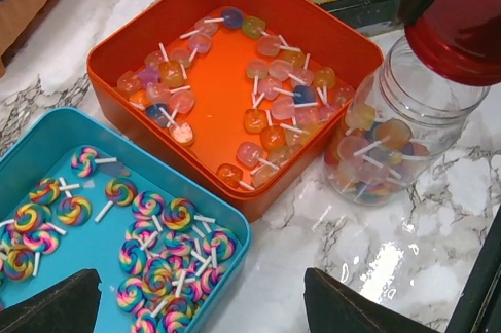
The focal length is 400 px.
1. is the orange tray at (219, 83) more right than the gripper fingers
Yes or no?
Yes.
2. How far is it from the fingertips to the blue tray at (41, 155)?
23.2 cm.
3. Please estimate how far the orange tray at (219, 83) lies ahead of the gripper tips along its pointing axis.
26.7 cm.
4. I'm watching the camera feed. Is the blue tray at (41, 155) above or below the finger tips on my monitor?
Above.
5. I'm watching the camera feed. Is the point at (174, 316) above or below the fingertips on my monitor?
Below.
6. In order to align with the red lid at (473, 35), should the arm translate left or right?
Right.
